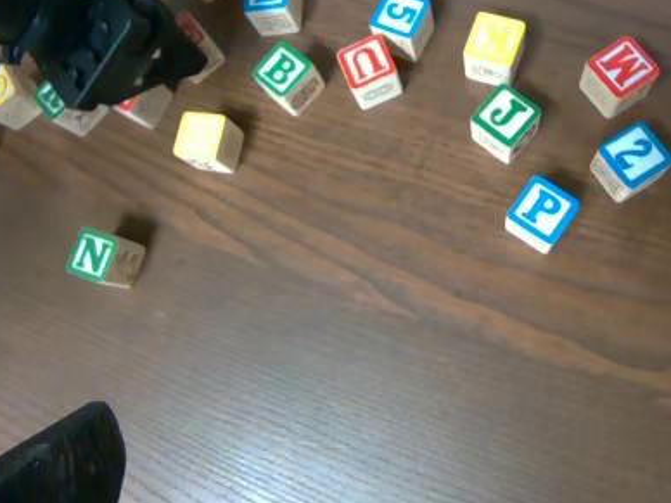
What is the distance between the camera and the point at <11, 37>? (in cm) Format: JSON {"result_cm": 28.9}
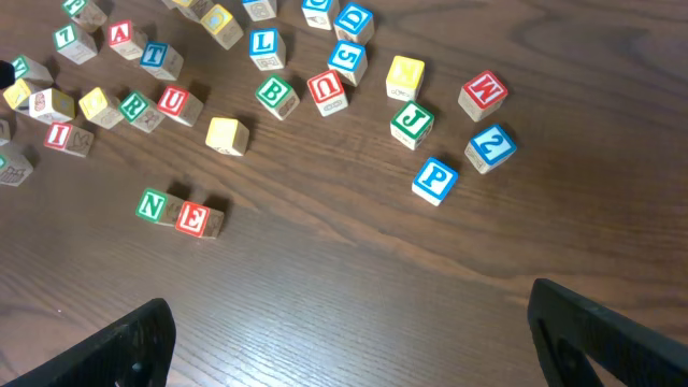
What is the distance between the camera and the point at <206, 334>? (in cm) Format: JSON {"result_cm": 34.6}
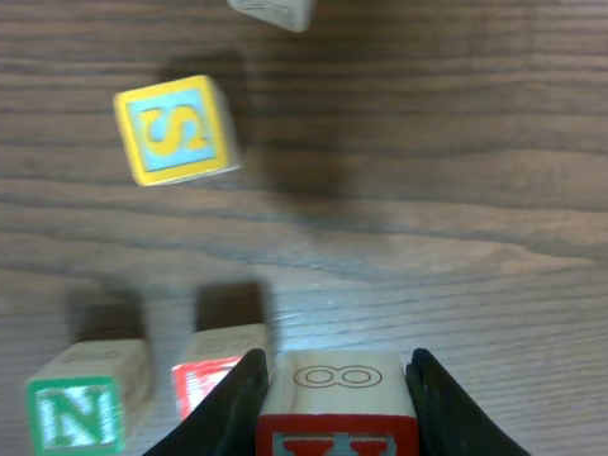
What is the distance between the camera and the point at <490, 266>? (in cm) Format: JSON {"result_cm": 17.2}
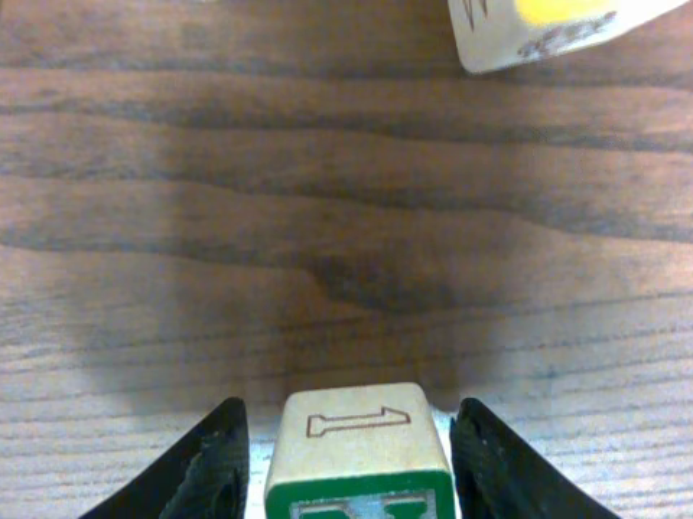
What is the distance between the camera and the point at <202, 209>? (in cm) Format: JSON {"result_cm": 9.3}
